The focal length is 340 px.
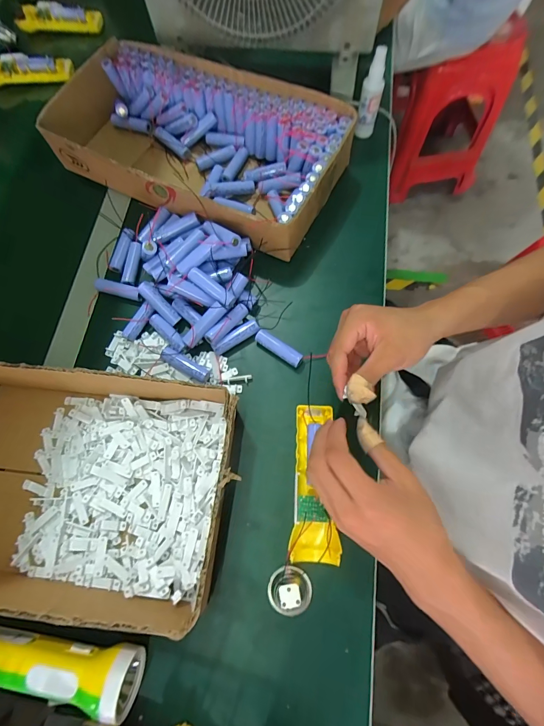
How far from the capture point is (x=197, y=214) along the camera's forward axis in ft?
1.505

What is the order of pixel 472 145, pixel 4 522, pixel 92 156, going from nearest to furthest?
1. pixel 4 522
2. pixel 92 156
3. pixel 472 145

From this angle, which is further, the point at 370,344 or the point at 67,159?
the point at 67,159

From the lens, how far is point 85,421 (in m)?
0.406

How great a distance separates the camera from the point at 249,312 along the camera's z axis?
45.0cm

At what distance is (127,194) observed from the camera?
52.6 cm

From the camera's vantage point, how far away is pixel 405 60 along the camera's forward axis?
3.346 feet

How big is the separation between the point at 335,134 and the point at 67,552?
60.7 cm

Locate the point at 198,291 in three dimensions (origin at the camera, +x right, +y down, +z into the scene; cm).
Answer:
(-9.3, -9.0, 43.0)

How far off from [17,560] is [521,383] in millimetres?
524

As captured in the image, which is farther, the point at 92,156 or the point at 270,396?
the point at 92,156

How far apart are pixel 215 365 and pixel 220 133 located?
38.4 centimetres

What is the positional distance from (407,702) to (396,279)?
1301mm

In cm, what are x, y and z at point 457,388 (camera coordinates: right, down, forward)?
(21.1, 2.9, 38.6)

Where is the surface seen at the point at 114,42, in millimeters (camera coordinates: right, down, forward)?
(-246, -500, 531)

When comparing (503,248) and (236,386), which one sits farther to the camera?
(503,248)

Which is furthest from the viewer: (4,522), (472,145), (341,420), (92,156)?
(472,145)

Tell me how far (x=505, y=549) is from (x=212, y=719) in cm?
31.2

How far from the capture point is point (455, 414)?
371 millimetres

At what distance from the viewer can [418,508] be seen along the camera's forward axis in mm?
266

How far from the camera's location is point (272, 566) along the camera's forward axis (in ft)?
1.183

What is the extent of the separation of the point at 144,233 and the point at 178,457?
32.0 cm

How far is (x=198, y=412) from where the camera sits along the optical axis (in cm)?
39.3
